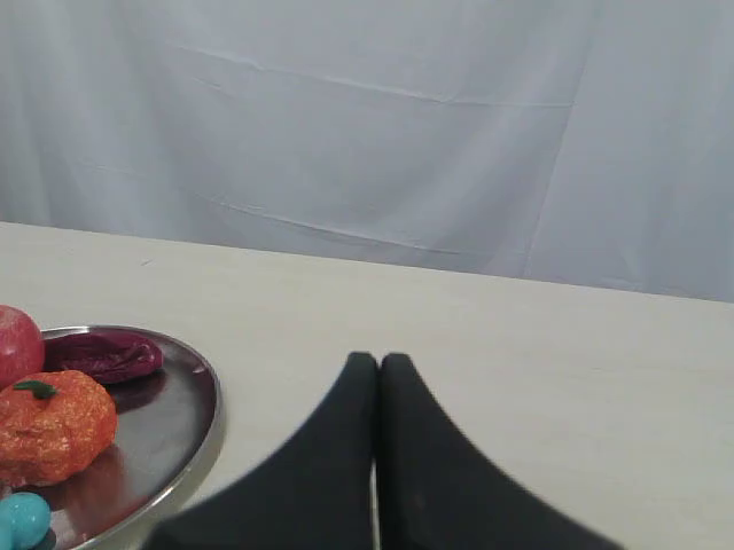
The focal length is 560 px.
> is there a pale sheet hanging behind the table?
Yes, a pale sheet hangs behind the table.
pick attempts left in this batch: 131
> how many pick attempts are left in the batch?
131 pick attempts
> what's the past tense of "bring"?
Brought
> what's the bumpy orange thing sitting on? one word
Plate
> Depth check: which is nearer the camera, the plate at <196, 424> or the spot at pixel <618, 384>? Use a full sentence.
Of the spot at pixel <618, 384> and the plate at <196, 424>, the one nearer the lens is the plate at <196, 424>.
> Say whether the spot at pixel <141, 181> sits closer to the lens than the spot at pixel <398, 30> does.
no
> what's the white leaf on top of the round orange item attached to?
The leaf on top of the orange item is dark green, not white.
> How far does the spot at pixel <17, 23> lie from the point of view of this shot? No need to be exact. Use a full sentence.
The camera sees the spot at pixel <17, 23> at a depth of 0.98 m.
